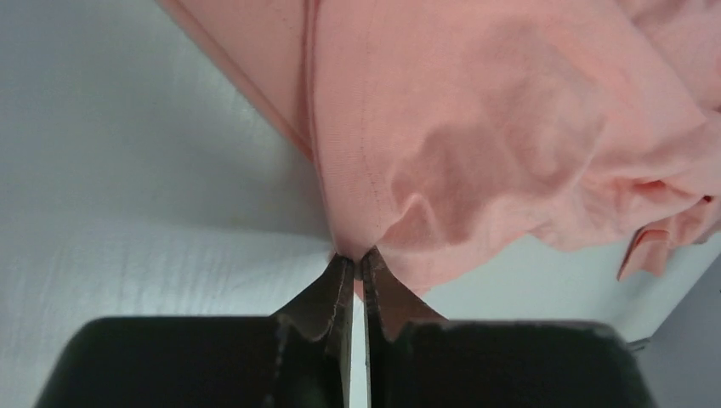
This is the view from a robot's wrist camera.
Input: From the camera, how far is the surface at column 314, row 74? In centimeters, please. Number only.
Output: 11.0
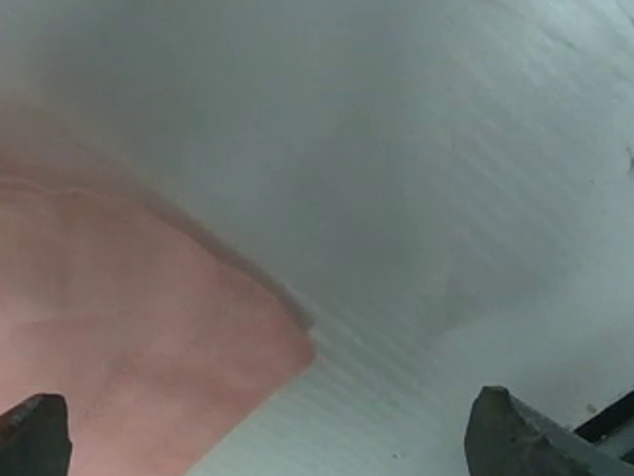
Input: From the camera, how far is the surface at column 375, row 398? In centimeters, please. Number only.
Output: 18.0
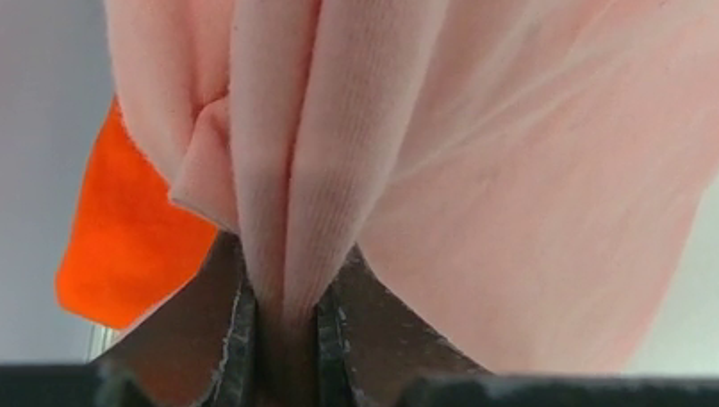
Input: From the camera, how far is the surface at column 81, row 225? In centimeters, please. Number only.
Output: 38.3
